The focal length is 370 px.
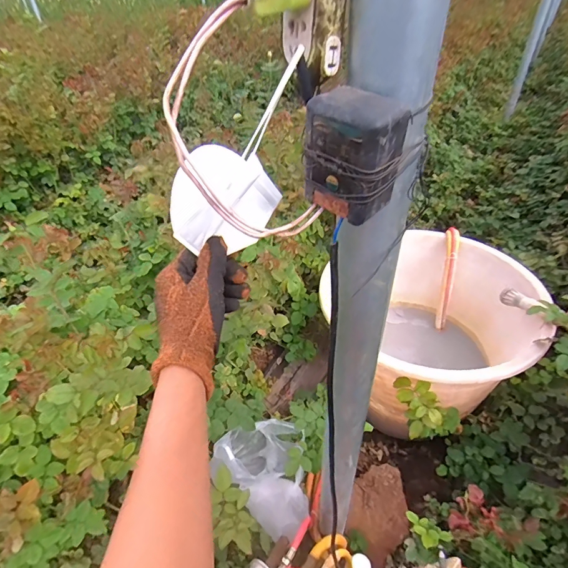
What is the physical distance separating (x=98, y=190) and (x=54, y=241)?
1711 mm

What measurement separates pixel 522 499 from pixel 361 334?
3.029 ft

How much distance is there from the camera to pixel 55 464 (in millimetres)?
818

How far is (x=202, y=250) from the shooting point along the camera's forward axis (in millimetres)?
347

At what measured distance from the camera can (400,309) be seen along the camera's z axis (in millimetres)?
1753

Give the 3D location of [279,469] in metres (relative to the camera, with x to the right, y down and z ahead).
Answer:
(-0.012, 0.561, 1.103)

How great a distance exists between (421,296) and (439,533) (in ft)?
3.42

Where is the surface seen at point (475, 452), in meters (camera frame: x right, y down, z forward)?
(0.612, 0.538, 1.164)

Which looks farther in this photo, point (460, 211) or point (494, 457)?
point (460, 211)

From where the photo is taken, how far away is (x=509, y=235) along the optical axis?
2.21 metres

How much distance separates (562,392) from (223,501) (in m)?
1.15

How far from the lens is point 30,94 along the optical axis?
2.14m

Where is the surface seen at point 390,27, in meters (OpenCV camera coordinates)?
(0.078, -0.189, 0.269)

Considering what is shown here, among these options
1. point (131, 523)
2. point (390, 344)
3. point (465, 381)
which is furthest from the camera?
point (390, 344)

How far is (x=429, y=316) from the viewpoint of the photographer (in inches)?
68.47

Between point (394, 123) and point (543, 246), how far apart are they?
7.158ft

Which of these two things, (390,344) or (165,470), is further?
(390,344)

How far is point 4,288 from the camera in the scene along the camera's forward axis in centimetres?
203.8

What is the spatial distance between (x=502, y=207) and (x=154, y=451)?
8.868 ft

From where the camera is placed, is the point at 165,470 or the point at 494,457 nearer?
the point at 165,470

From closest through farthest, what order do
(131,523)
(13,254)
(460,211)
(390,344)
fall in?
(131,523), (390,344), (13,254), (460,211)

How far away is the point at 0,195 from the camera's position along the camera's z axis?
6.907 feet

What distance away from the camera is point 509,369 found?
1045 mm
